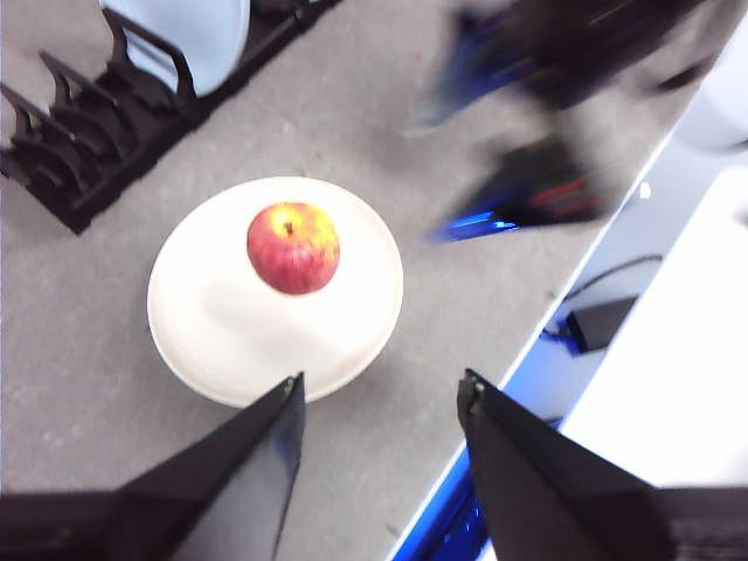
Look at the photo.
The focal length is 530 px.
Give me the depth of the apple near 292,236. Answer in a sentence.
That's 36.3 centimeters.
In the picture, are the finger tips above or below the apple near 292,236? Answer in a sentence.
The finger tips appear below the apple near 292,236 in the picture.
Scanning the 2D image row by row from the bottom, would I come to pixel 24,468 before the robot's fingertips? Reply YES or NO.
YES.
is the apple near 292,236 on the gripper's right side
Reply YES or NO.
NO
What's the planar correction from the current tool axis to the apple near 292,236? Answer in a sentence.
Go 6.1 centimeters to the left and 2.7 centimeters down.
